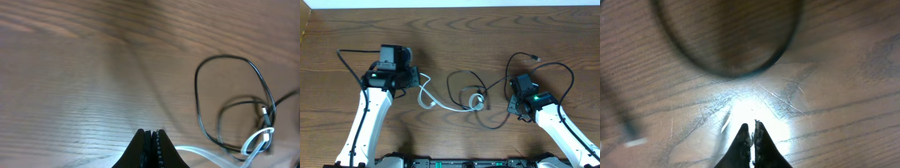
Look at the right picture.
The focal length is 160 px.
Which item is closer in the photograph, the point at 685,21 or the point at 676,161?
the point at 685,21

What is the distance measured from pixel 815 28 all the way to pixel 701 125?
0.14m

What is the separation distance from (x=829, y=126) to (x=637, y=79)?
190 millimetres

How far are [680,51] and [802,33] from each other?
0.353ft

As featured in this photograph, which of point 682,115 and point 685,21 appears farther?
point 682,115

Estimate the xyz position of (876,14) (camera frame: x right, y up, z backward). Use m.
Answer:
(0.107, 0.058, -0.132)

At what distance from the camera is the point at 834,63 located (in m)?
0.14

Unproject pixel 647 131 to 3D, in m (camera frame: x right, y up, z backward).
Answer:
(-0.103, -0.047, -0.155)

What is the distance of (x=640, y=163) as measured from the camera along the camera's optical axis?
164mm

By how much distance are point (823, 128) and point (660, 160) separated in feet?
0.57

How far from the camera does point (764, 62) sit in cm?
14.0

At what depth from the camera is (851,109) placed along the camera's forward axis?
15.3 cm

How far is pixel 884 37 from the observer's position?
13.7 centimetres

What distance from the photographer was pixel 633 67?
0.14 metres

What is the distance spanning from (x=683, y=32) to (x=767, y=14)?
2.85 inches

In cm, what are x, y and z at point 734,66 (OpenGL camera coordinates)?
(-1.4, 1.6, -14.1)

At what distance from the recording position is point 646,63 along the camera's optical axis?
138 mm

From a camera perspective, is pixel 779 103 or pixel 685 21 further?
pixel 779 103

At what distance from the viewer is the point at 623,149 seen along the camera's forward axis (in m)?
0.16

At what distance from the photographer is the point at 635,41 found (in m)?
0.13

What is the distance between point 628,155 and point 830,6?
0.24m
